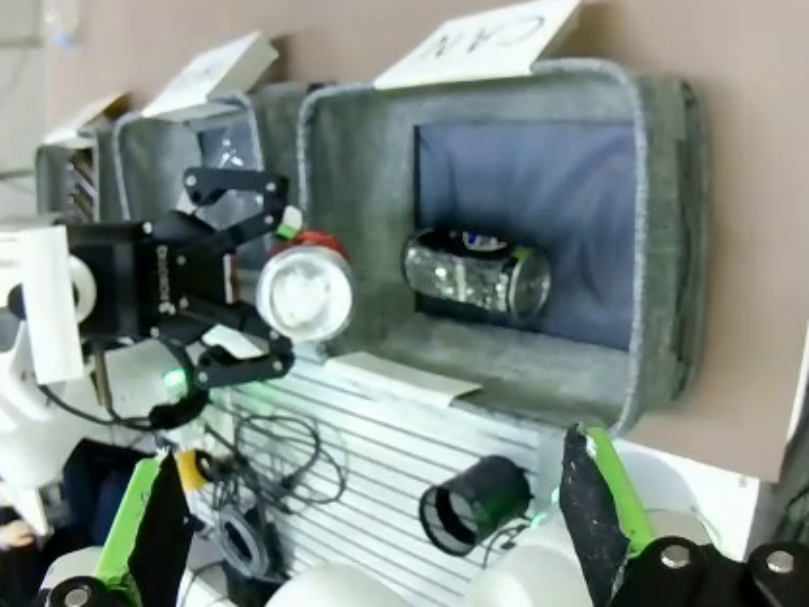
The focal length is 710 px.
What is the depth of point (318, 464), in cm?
101.6
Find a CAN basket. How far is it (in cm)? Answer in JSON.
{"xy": [666, 244], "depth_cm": 36.7}
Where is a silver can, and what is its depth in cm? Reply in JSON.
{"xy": [477, 271], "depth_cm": 51.2}
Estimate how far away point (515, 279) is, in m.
0.492
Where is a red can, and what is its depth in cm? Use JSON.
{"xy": [302, 292], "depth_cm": 39.5}
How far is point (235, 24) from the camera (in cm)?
73.8
